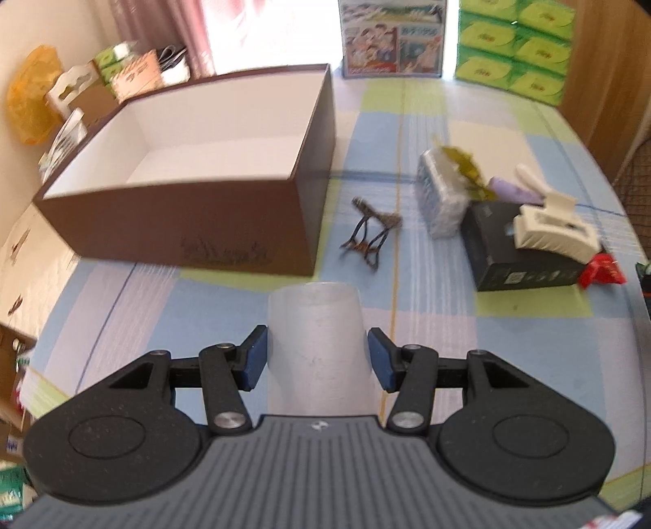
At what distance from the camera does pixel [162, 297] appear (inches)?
It's about 11.1 in away.

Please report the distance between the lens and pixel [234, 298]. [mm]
Roughly 275 mm.

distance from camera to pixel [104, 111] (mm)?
About 816 mm from the camera.

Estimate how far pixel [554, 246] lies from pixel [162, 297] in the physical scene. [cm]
They're about 38.0 cm apart.

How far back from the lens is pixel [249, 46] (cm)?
Maybe 127.4 cm.

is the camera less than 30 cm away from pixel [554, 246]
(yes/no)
Yes.

